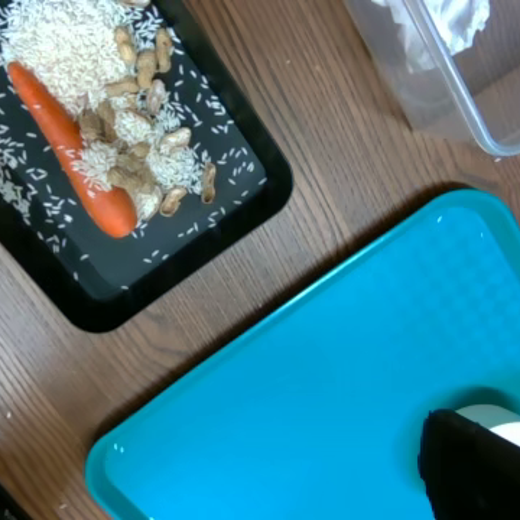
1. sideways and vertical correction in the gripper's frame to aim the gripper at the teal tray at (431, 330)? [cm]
Right 20 cm, then down 16 cm.
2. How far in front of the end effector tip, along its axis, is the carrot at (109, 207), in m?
0.24 m.
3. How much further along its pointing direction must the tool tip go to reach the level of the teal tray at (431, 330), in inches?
10 in.
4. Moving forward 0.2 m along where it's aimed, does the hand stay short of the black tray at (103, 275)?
Yes.
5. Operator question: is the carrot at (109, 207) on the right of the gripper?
No.
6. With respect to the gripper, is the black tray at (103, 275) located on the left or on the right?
Left.
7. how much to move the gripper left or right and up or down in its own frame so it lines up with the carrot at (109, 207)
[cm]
Left 6 cm, then down 4 cm.
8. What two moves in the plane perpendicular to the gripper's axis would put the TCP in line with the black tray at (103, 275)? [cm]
Left 7 cm, then down 10 cm.
